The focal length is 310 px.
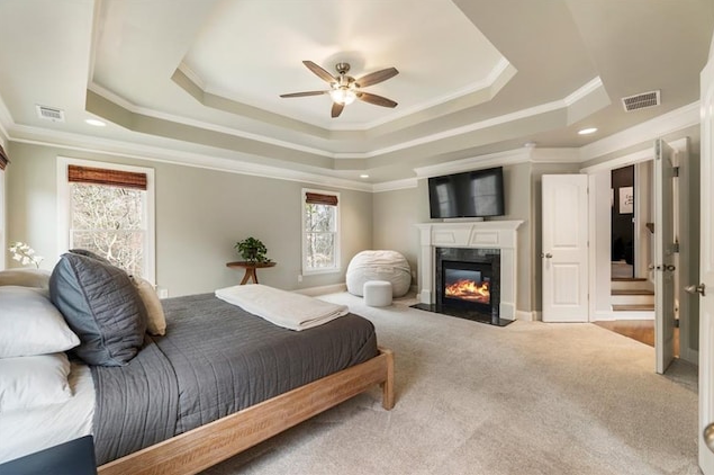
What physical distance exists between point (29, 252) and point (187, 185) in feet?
6.06

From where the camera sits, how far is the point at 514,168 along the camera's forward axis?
14.9ft

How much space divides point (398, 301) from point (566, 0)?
15.5 ft

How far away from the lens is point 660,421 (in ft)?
6.72

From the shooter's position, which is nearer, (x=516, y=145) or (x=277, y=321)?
(x=277, y=321)

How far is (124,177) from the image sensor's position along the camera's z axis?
13.1ft

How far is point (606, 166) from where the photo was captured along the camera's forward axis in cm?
398

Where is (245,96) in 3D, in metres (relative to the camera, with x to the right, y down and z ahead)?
(-1.30, -1.64, 3.61)

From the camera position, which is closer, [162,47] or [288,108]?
[162,47]

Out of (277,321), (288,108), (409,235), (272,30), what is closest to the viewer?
(277,321)

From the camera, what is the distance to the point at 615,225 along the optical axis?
719 centimetres

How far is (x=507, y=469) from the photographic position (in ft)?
5.36

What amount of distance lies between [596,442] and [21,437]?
8.84 feet

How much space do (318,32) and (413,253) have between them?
4.65 metres

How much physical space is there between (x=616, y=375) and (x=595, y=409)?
0.77 m

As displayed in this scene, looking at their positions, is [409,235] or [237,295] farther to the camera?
[409,235]

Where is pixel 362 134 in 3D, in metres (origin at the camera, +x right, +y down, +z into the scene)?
(0.08, -1.57, 4.76)

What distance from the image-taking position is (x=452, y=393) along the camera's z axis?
240 cm

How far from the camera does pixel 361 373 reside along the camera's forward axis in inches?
79.5

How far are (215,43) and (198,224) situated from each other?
2.76 m

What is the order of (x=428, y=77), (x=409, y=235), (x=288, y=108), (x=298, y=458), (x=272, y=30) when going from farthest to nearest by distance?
(x=409, y=235) > (x=288, y=108) > (x=428, y=77) > (x=272, y=30) > (x=298, y=458)

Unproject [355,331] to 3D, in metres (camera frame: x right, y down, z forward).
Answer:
(-0.01, 0.62, 2.07)

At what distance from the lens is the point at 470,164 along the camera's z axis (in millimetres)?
4938
